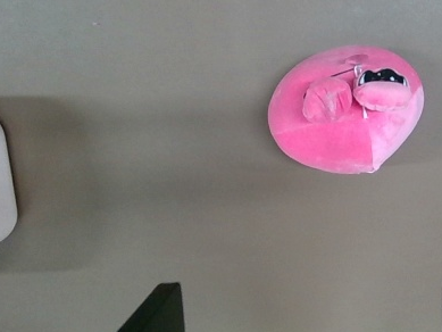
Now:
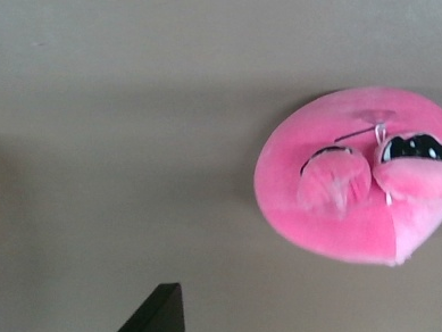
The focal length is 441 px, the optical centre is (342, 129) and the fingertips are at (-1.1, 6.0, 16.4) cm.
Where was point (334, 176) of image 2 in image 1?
[327, 91]
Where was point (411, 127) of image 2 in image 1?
[379, 66]
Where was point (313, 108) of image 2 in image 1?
[310, 60]
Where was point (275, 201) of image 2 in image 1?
[284, 124]
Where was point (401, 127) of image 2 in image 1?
[372, 67]
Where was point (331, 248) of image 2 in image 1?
[326, 156]
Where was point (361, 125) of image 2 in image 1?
[345, 67]
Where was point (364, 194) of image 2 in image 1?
[347, 106]
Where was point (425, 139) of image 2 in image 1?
[388, 71]
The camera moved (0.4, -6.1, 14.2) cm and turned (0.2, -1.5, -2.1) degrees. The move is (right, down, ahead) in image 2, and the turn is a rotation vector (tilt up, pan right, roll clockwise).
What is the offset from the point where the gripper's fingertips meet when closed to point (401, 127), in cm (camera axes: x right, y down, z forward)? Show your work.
Match in image 1: (372, 67)
Lens distortion: small
Corrected for the turn = (372, 67) rotated by (-0.2, 1.5, 2.1) degrees = (386, 70)
Shift in y = 70 - 127 = -57 px
Pixels from centre = 70 - 129 = -59 px
Depth = (focal length * move down - pixels from centre * move ahead) / shift = (441 * (-6.1) - (-59) * 14.2) / (-57) = (-2690.1 - (-837.8)) / (-57) = -1852.3 / (-57) = 32.5 cm
Right of the camera = (x - centre x) * depth / focal length = (401 - 342) * 32.5 / 441 = 4.3 cm
Down from the camera = (y - centre y) * depth / focal length = (127 - 129) * 32.5 / 441 = -0.1 cm
Offset = (right, down, depth) - fingertips = (4.3, -0.1, 32.5) - (-1.1, 6.0, 16.4) = (5.4, -6.1, 16.1) cm
Would the fingertips close on that exact spot? no
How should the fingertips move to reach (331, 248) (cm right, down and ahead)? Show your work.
Match in image 1: (326, 156)
Lens distortion: small
Corrected for the turn = (326, 156) rotated by (-0.2, 1.5, 2.1) degrees = (337, 157)
Shift in y = 157 - 248 = -91 px
Pixels from centre = 157 - 129 = 28 px
Depth = (focal length * move down - pixels from centre * move ahead) / shift = (441 * (-6.1) - 28 * 14.2) / (-91) = (-2690.1 - 397.6) / (-91) = -3087.7 / (-91) = 33.9 cm
Right of the camera = (x - centre x) * depth / focal length = (331 - 342) * 33.9 / 441 = -0.8 cm
Down from the camera = (y - centre y) * depth / focal length = (248 - 129) * 33.9 / 441 = 9.1 cm
Offset = (right, down, depth) - fingertips = (-0.8, 9.1, 33.9) - (-1.1, 6.0, 16.4) = (0.3, 3.1, 17.5) cm
Would the fingertips close on that exact spot? no
